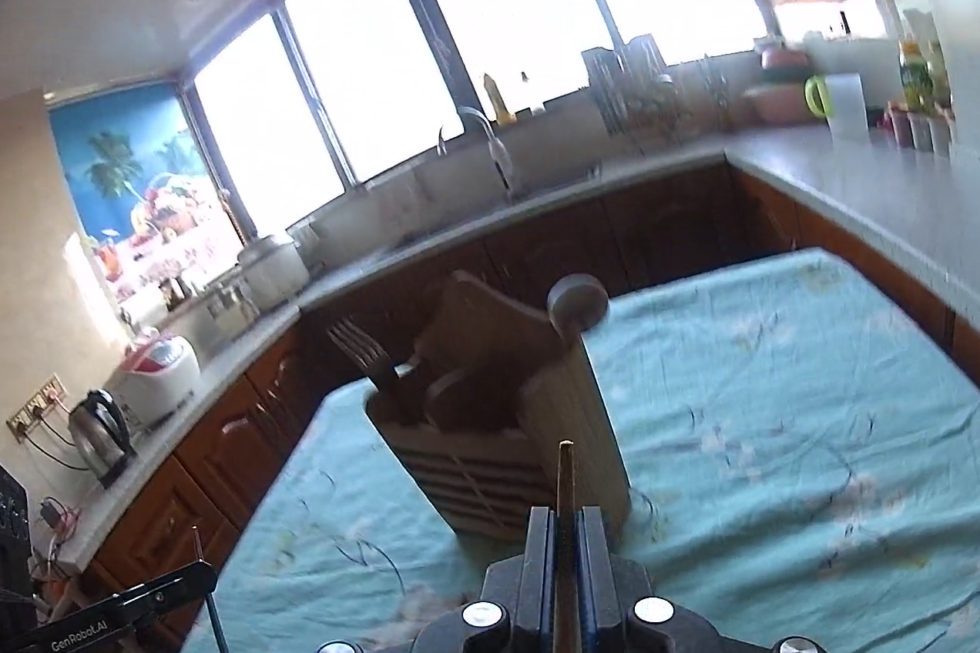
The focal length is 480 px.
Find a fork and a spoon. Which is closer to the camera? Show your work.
Fork: pixel (365, 347), depth ≈ 31.8 cm
Spoon: pixel (578, 305), depth ≈ 27.0 cm
Comparison: 27.0 < 31.8
Answer: spoon
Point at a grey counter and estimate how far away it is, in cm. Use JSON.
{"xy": [897, 193], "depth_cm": 50.1}
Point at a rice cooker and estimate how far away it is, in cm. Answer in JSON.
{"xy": [157, 370], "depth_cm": 94.8}
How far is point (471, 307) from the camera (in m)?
0.295
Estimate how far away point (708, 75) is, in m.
1.250
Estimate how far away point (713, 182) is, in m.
1.109
